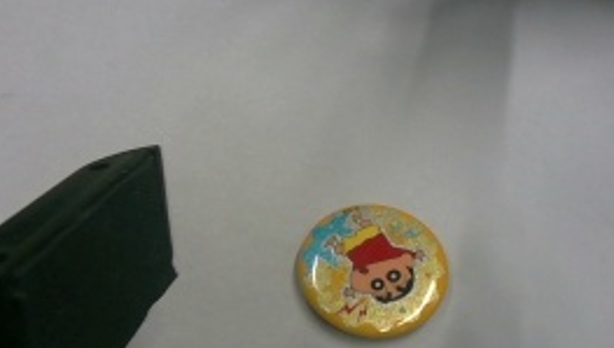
Quick one: pixel 304,143 or pixel 381,309, which is farther out from the camera? Reply in plain English. Answer: Looks like pixel 304,143.
what is distance of the badge at 372,272 to the camera
Reply in plain English. Answer: About 14.7 centimetres.
Camera distance of pixel 89,94? Reply in plain English. Answer: I'd say 20.1 centimetres.
How far does pixel 414,61 sit from the badge at 372,272? Reply in plain English. Answer: Close to 10.6 centimetres.
In this picture, how far from the camera is pixel 533,288? Reply in plain English. Answer: 14.9 centimetres, roughly.
Compare the depth of pixel 152,342 and pixel 414,61; which is closer to the camera? Reply in plain English. Answer: pixel 152,342
Estimate the distance from the camera to pixel 535,335. Reply in plain English. Answer: Its depth is about 14.0 centimetres.
